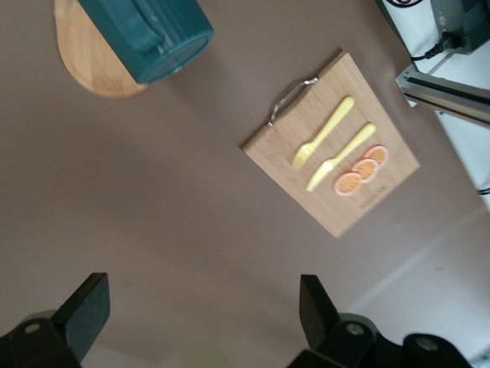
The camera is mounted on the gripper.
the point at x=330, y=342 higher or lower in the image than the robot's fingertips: lower
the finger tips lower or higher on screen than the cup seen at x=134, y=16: lower
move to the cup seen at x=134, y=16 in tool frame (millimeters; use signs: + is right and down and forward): -49, -158, 61
